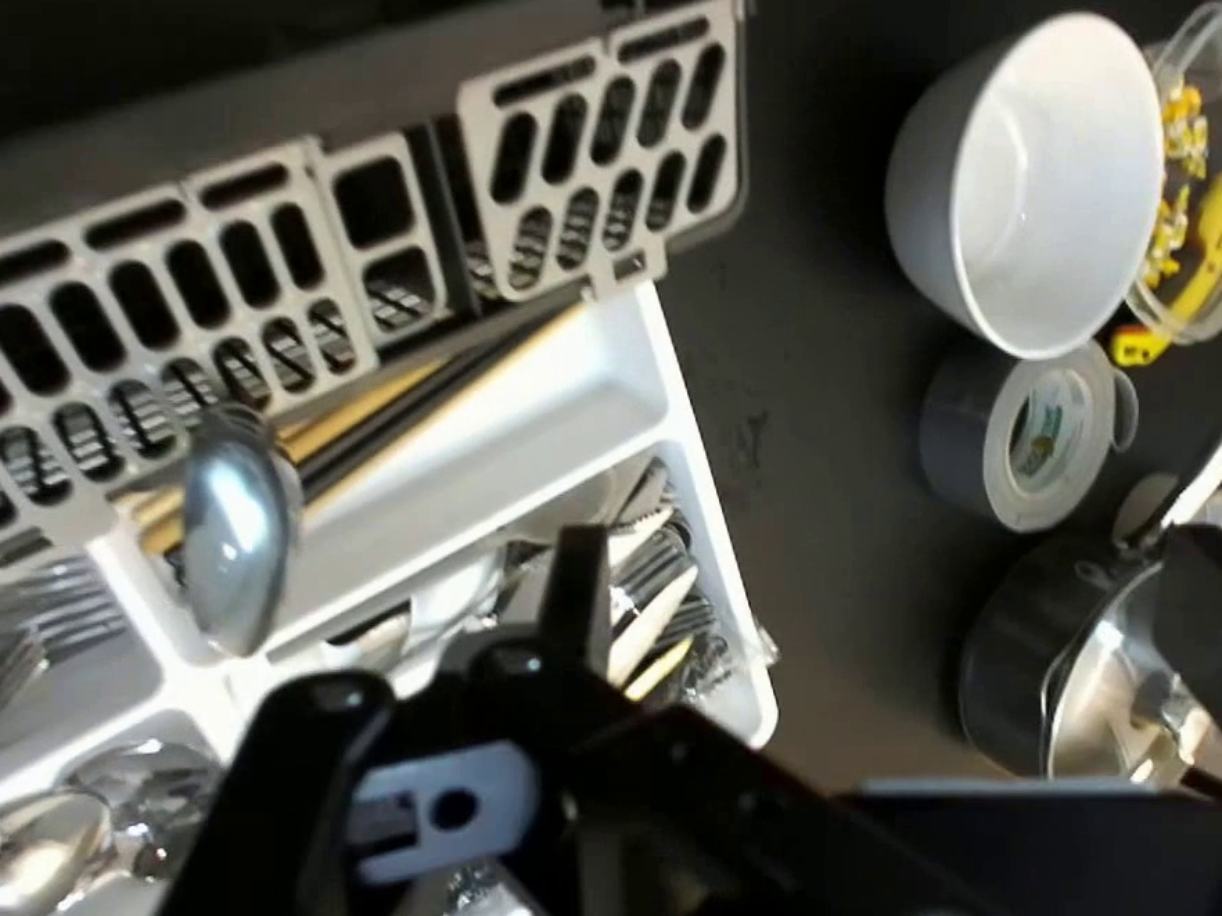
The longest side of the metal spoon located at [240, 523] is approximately 2 inches.
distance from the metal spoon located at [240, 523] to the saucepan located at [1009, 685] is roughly 22 inches
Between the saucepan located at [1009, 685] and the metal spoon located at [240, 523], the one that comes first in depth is the metal spoon.
